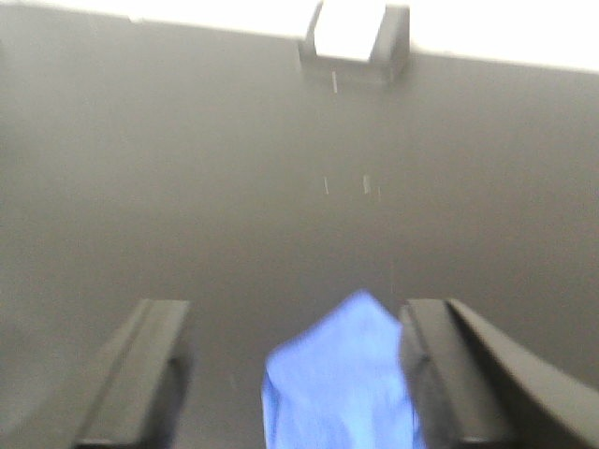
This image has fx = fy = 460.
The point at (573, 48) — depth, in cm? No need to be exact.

About 62 cm

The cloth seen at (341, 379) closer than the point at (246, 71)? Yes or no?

Yes

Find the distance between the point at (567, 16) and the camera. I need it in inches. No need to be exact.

About 24 in

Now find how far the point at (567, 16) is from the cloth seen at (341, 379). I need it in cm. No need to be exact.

About 55 cm

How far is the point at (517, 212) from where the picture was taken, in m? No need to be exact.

About 0.49 m

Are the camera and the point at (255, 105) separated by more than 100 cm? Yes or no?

No

